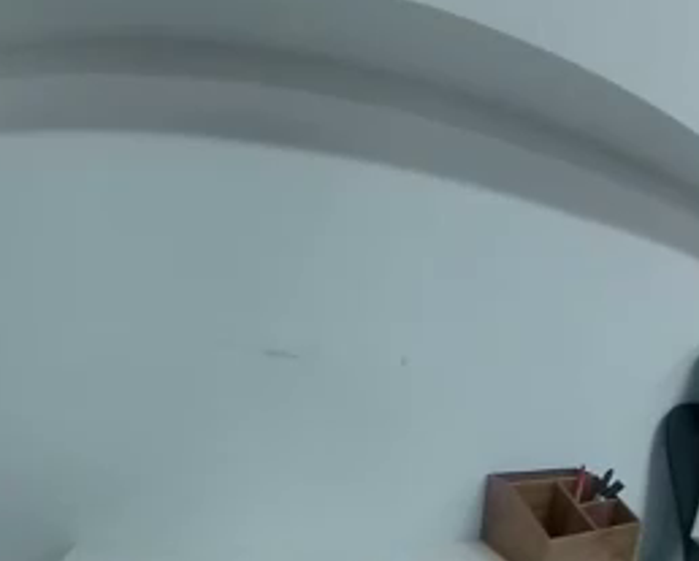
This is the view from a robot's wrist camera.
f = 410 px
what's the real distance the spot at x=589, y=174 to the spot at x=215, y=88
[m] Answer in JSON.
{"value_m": 0.67}
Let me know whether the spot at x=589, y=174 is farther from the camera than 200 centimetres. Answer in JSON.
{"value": false}
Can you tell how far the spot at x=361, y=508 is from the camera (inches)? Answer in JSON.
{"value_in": 21}
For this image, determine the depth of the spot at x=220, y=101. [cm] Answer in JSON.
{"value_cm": 58}
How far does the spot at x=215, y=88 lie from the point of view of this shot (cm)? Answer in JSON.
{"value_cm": 58}
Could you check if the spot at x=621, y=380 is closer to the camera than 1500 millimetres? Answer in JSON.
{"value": true}
